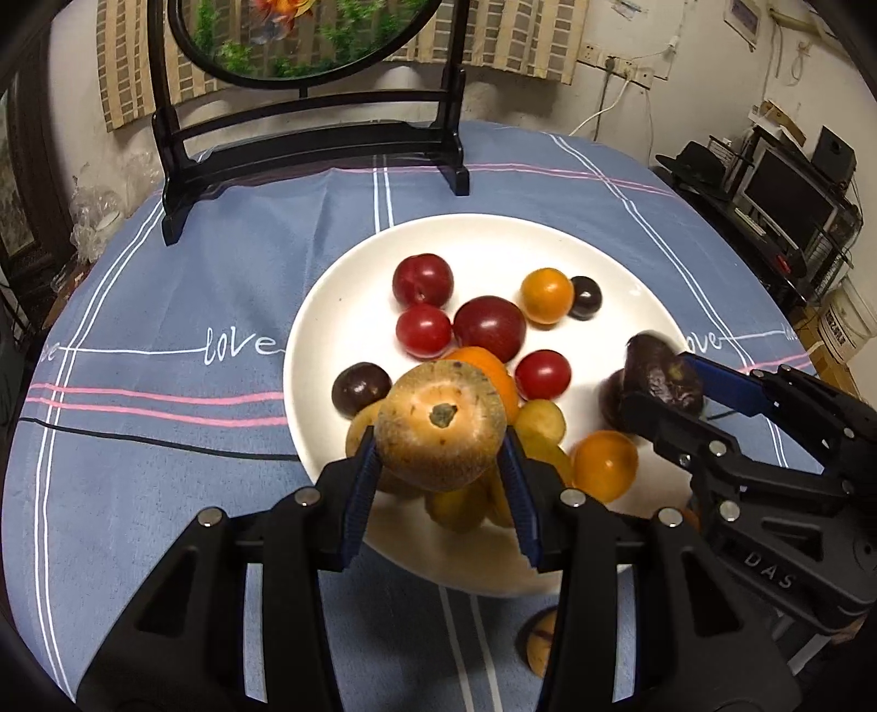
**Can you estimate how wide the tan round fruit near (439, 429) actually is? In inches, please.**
The tan round fruit near (439, 429) measures 1.6 inches across.

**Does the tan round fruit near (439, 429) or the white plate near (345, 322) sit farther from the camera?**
Looking at the tan round fruit near (439, 429) and the white plate near (345, 322), the one further back is the white plate.

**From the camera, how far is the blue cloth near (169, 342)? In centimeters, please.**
The camera is separated from the blue cloth near (169, 342) by 19.0 centimeters.

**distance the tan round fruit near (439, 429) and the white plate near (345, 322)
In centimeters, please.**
As the crow flies, the tan round fruit near (439, 429) to the white plate near (345, 322) is 12.0 centimeters.

